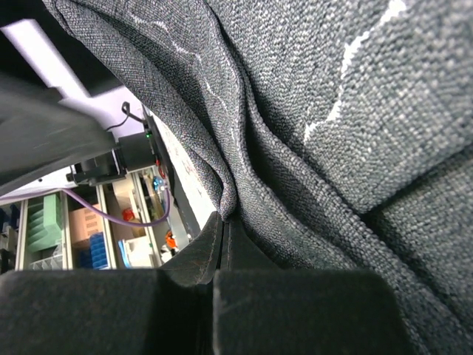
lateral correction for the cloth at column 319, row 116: right
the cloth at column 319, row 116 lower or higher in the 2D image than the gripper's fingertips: higher
